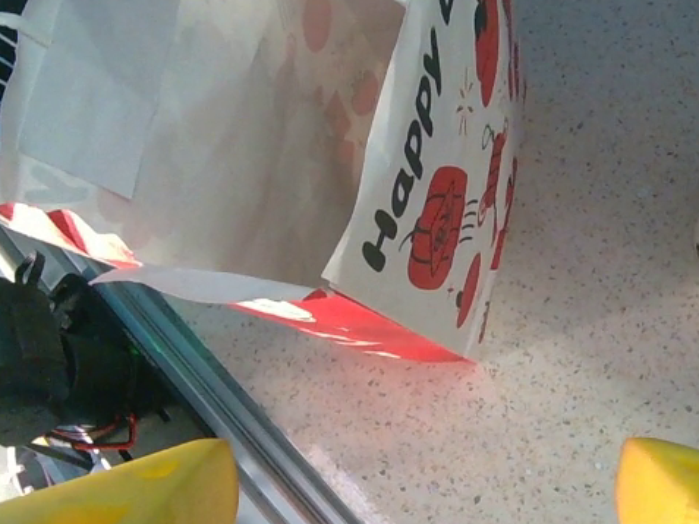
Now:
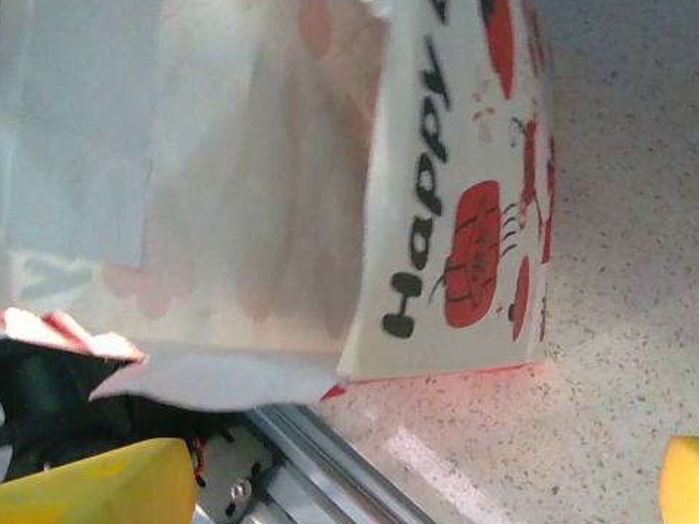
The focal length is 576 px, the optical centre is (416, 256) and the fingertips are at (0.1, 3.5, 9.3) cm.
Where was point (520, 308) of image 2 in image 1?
[467, 299]
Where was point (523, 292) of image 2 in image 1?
[472, 286]
